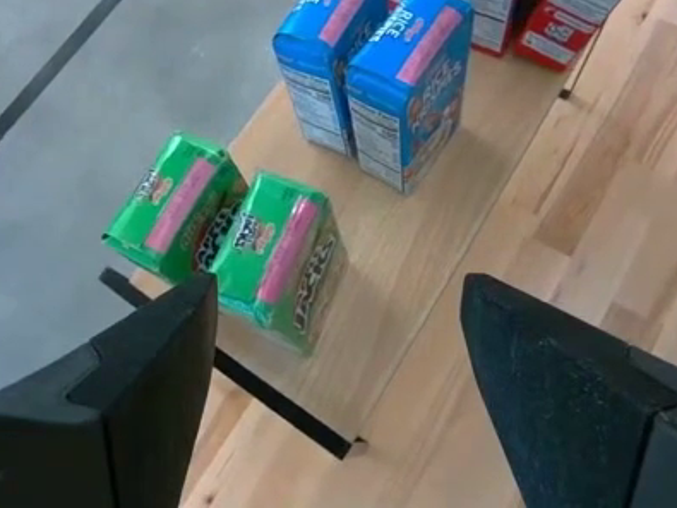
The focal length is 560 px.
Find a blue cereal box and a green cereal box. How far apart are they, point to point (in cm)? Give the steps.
Blue cereal box: pixel (405, 78), depth ~ 29.6 cm
Green cereal box: pixel (173, 222), depth ~ 28.9 cm
Offset across the image ~ 14.4 cm
Depth offset = 29.6 - 28.9 = 0.7 cm
Straight-line distance = sqrt(offset across the image**2 + depth offset**2) = sqrt(14.4**2 + 0.7**2) = 14.4 cm
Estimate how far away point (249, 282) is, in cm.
26.6
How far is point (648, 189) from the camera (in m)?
0.518
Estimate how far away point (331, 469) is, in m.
0.475
